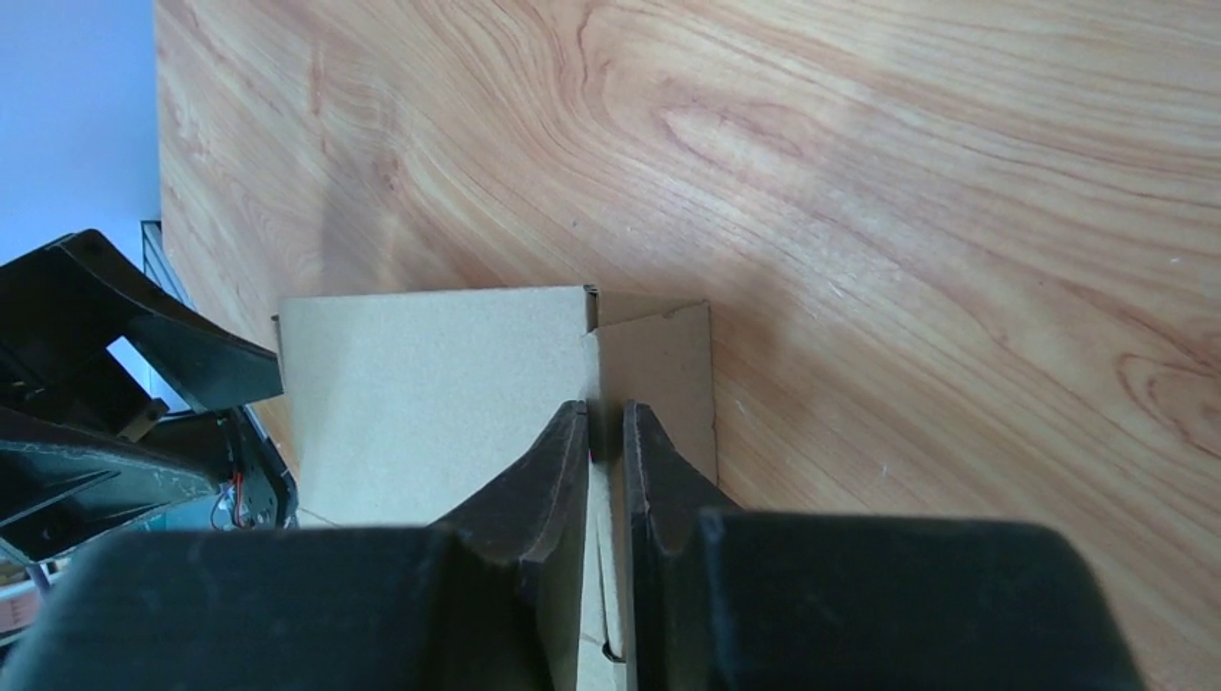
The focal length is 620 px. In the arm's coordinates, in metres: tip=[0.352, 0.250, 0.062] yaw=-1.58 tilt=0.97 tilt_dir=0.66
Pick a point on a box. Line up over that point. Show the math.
Box: at (429, 375)
Going straight down, the gripper lands at: (693, 382)
Gap right in the image ≈ -0.062 m
Gap up in the image ≈ 0.001 m
Image right, in the arm's axes = (cos(yaw), sin(yaw)) = (cos(-1.58), sin(-1.58)) = (-0.009, -1.000)
Image up, in the arm's axes = (-sin(yaw), cos(yaw)) = (1.000, -0.009)
Move = gap right × image right + gap up × image up = -0.062 × (-0.009, -1.000) + 0.001 × (1.000, -0.009) = (0.002, 0.062) m
Goal = tip + move = (0.352, 0.250) + (0.002, 0.062) = (0.354, 0.312) m
Length of the move = √(0.002² + 0.062²) = 0.062 m
Already lined up (within 0.02 m)? 0.062 ≥ 0.02, so no
